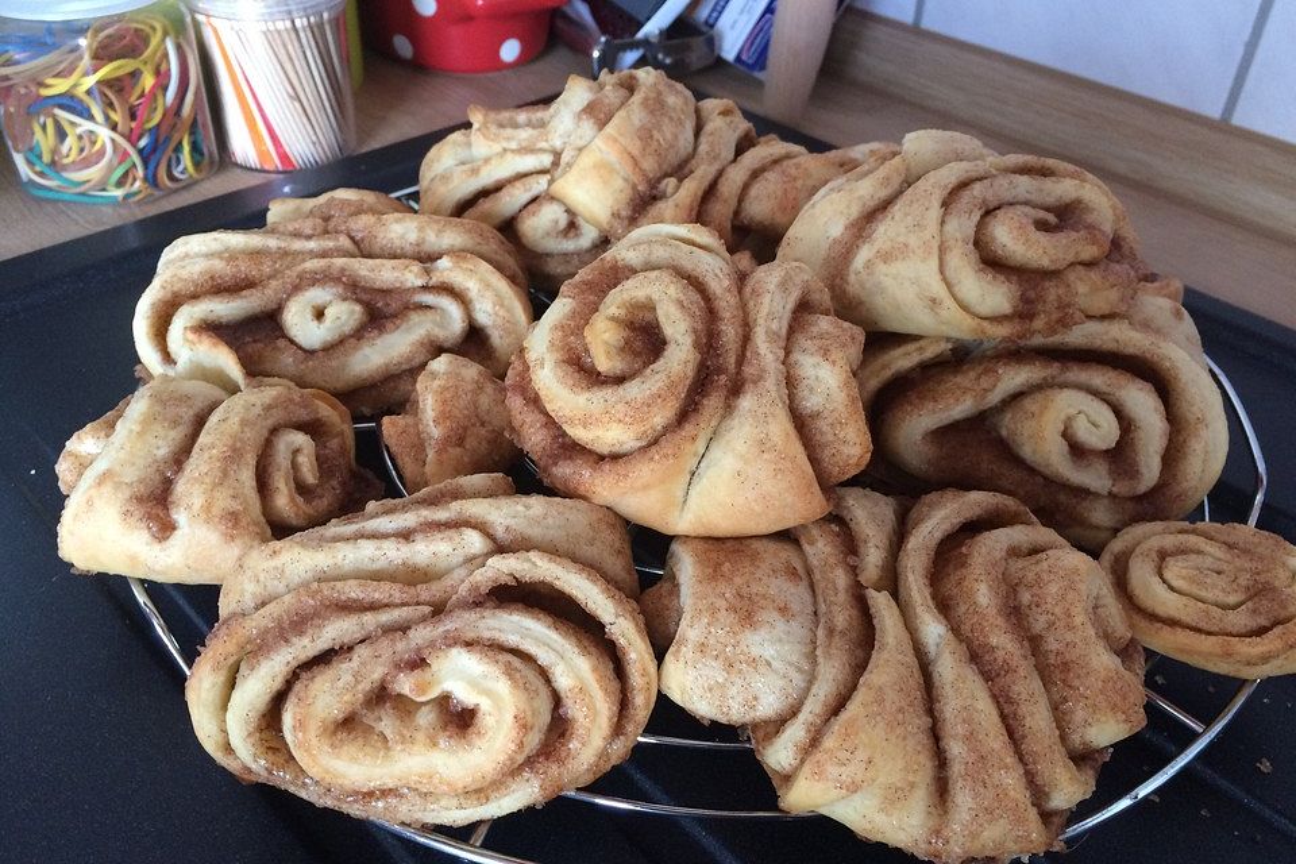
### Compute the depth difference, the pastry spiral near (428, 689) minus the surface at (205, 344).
-87 millimeters

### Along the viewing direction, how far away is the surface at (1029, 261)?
379 millimeters

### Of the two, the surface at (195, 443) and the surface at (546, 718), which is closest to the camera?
the surface at (546, 718)

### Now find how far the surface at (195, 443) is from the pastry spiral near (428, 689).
102 millimeters

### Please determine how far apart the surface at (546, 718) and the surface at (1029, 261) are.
166 millimeters

